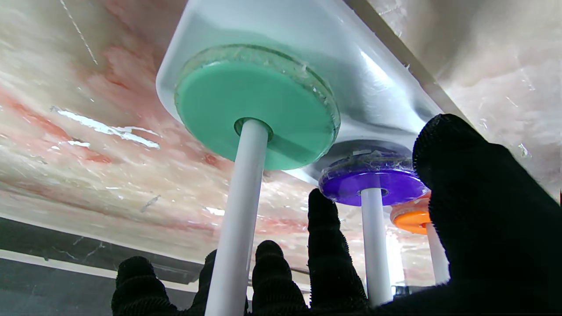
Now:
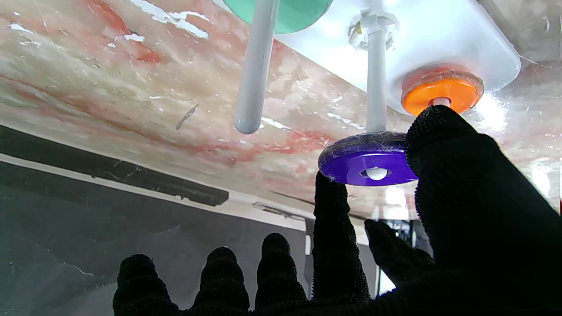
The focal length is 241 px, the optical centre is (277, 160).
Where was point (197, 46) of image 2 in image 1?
[149, 153]
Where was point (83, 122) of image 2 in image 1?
[39, 202]
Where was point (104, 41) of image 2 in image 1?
[46, 144]
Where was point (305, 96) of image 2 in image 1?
[274, 194]
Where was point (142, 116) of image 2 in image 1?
[101, 201]
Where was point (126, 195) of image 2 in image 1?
[83, 278]
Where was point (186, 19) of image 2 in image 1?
[132, 132]
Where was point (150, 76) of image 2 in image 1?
[103, 172]
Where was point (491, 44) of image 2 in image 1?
hidden
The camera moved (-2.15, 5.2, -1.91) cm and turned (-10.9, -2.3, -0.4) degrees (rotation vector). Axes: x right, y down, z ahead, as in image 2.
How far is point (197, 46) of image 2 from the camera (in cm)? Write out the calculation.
Same point in image 1: (149, 153)
Lens distortion: small
Without the rotation = (149, 153) rotated by (10.9, 2.3, 0.4) degrees = (158, 106)
Parallax in y = 106 − 46 = 60 px
Pixels from centre = 106 − 160 = -54 px
Depth = (focal length × move down − pixels from centre × move ahead) ÷ parallax = (241 × 5.2 − (-54) × (-1.91)) ÷ 60 = (1253.2 − 103.14) ÷ 60 = 1150.06 ÷ 60 = 19.2 cm
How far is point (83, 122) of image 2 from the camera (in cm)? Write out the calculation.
Same point in image 1: (39, 202)
Lens distortion: small
Without the rotation = (39, 202) rotated by (10.9, 2.3, 0.4) degrees = (60, 154)
Parallax in y = 154 − 122 = 32 px
Pixels from centre = 154 − 160 = -6 px
Depth = (focal length × move down − pixels from centre × move ahead) ÷ parallax = (241 × 5.2 − (-6) × (-1.91)) ÷ 32 = (1253.2 − 11.46) ÷ 32 = 1241.74 ÷ 32 = 38.8 cm
